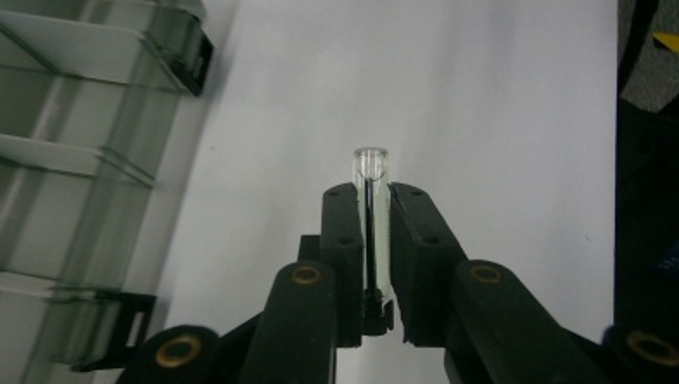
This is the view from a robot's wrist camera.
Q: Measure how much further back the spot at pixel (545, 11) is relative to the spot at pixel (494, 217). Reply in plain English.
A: The spot at pixel (545, 11) is 2.9 cm farther back.
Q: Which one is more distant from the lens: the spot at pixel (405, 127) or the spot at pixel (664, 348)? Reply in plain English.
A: My answer is the spot at pixel (405, 127).
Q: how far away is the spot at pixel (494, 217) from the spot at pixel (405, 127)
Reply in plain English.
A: I'd say 5.8 cm.
